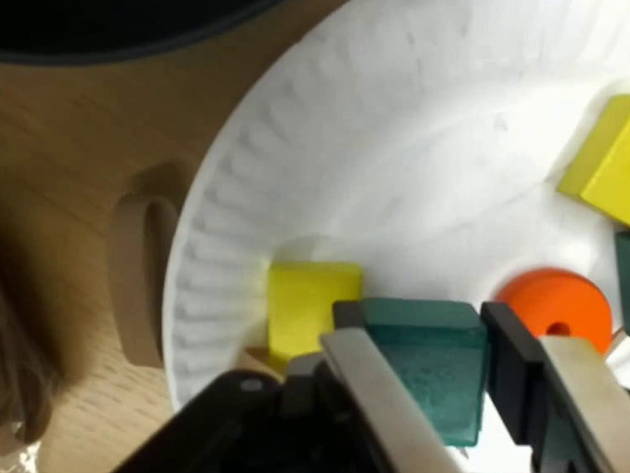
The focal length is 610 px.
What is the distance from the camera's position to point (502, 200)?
18.6cm

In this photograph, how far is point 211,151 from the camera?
164 millimetres

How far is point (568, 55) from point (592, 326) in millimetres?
79

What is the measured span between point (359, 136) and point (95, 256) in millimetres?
90

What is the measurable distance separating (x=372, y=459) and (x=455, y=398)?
7.0 cm

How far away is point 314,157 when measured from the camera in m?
0.173

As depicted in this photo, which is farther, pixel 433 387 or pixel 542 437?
pixel 433 387

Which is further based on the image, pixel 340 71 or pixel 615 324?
pixel 615 324

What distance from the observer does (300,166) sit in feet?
0.566

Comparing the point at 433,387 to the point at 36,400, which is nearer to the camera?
the point at 433,387

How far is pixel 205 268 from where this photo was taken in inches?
6.89

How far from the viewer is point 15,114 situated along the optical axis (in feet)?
0.591

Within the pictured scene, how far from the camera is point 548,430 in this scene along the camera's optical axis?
12.8cm

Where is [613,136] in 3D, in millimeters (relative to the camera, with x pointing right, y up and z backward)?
(81, 27, -166)

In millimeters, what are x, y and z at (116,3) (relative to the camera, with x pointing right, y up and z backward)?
(-53, 62, -166)

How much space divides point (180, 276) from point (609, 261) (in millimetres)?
131

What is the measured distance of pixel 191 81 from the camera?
0.179 metres
